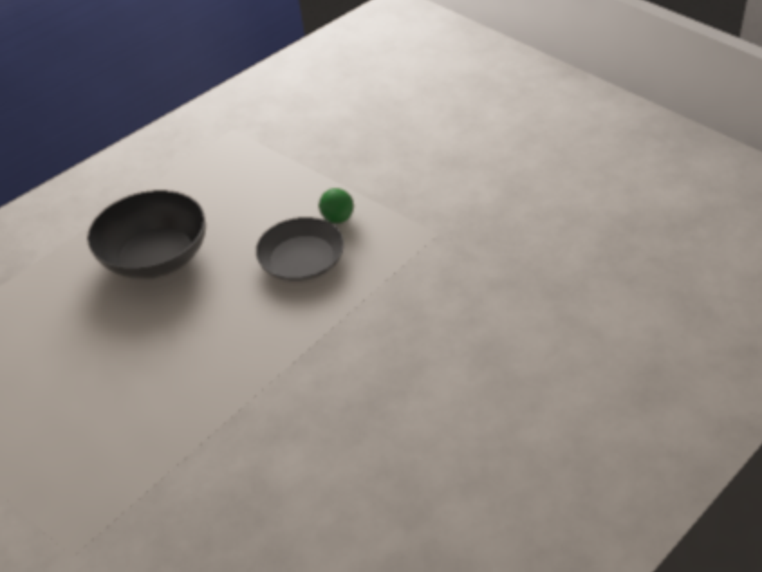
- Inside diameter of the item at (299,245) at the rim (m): 0.098 m
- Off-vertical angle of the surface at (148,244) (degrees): 90°
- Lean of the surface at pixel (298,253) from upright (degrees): 90°
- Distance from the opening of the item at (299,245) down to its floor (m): 0.018 m
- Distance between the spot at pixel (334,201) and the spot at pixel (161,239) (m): 0.208 m
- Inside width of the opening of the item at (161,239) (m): 0.127 m
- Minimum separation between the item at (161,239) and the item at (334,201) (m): 0.128 m
